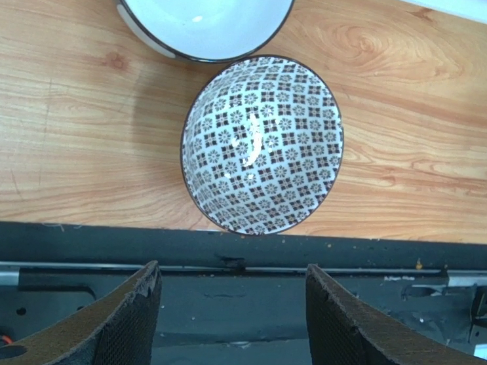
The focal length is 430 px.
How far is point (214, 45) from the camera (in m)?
0.256
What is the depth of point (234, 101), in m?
0.260
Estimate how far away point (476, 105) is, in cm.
41.0
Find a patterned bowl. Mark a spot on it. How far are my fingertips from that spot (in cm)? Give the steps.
Where the fingertips would meet: at (232, 275), depth ≈ 14.9 cm
Patterned bowl: at (262, 134), depth ≈ 27.2 cm
Ahead = object depth − fingertip depth = 27.2 − 14.9 = 12.3 cm
Right of the fingertips ≈ 1.9 cm
Down from the fingertips ≈ -7.5 cm
Distance = √(ahead² + right² + down²) = √(12.3² + 1.9² + (-7.5)²) = 14.5 cm
